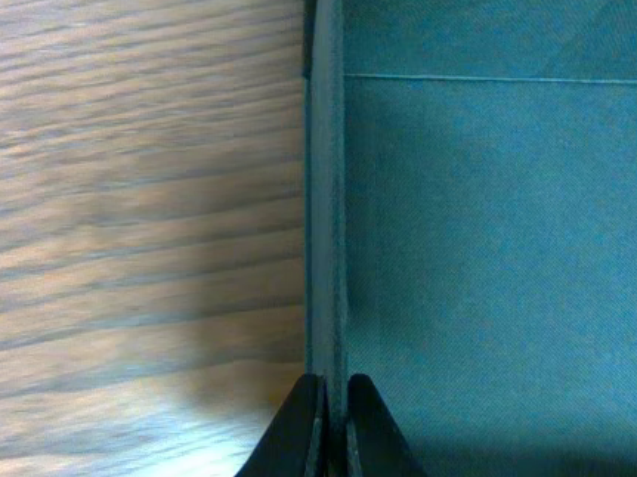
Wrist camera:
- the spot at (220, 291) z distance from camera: 6 in
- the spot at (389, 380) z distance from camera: 6 in
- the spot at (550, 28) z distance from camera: 5 in
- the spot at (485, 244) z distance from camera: 6 in
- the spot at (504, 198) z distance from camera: 6 in
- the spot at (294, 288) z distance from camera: 6 in
